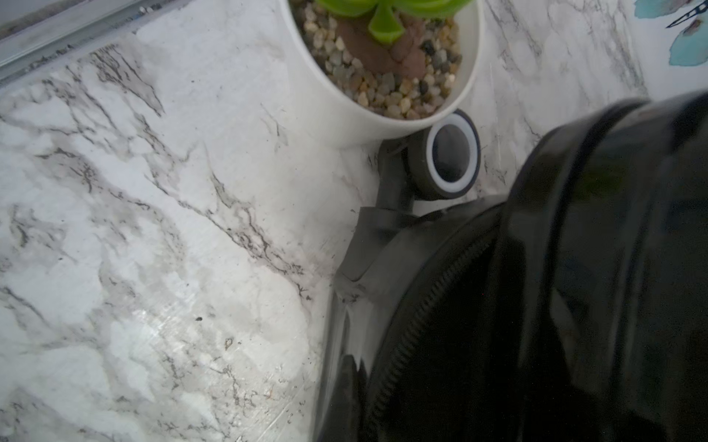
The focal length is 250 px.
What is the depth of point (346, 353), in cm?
13.1
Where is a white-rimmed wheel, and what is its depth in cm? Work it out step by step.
Location: (443, 157)
Edge pixels: (408, 162), (480, 149)
Size in pixels = √((480 − 408)² + (162 − 149)²) = 73 px
Physical size ≈ 4.5 cm
Depth = focal length × physical size ÷ size in pixels = 250 × 4.5 ÷ 73 = 15.4 cm
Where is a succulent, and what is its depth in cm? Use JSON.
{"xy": [387, 28], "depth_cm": 9.3}
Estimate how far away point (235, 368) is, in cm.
16.2
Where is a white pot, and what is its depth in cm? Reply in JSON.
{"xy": [355, 118], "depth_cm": 9.8}
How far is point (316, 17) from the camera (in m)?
0.101
